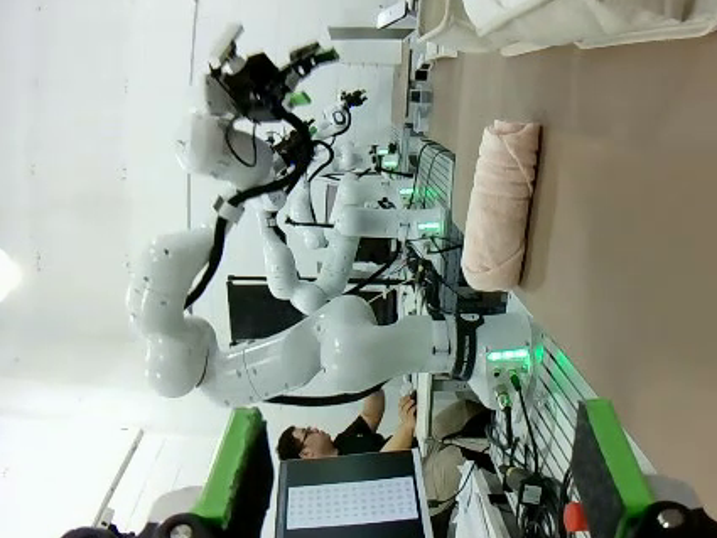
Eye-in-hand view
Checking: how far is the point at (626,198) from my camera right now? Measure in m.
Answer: 0.488m.
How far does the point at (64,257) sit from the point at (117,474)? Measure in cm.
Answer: Around 211.3cm, point to point.
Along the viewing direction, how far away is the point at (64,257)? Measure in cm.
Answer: That's 479.7cm.
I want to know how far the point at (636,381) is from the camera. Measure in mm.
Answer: The camera is 454mm from the point at (636,381).
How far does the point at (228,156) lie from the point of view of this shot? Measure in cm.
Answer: Approximately 100.8cm.
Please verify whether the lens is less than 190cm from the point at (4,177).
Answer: no
